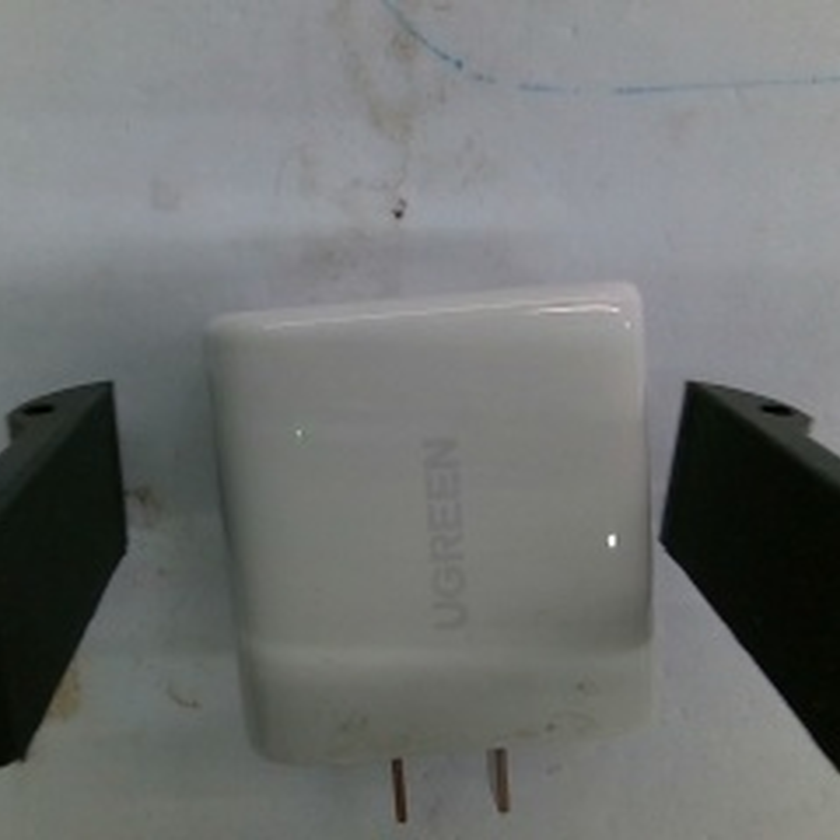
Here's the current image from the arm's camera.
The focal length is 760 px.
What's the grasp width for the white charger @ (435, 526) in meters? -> 0.044
